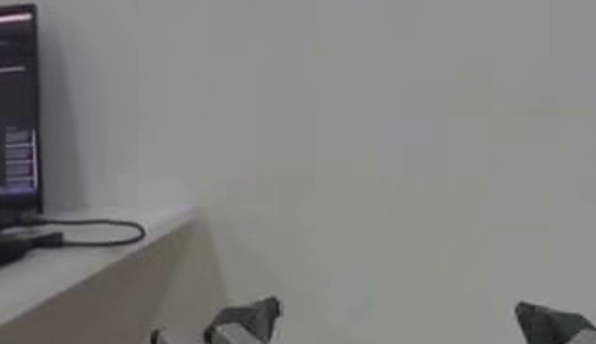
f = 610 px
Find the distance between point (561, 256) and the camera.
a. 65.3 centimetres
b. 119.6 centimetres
a

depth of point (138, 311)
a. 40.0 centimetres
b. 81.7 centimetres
b

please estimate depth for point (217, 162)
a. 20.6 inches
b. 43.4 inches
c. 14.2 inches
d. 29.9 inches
d

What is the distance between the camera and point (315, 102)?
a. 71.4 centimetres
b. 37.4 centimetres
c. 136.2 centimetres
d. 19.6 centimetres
a

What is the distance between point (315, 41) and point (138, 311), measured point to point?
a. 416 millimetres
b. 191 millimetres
a

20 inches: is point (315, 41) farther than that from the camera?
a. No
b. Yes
b

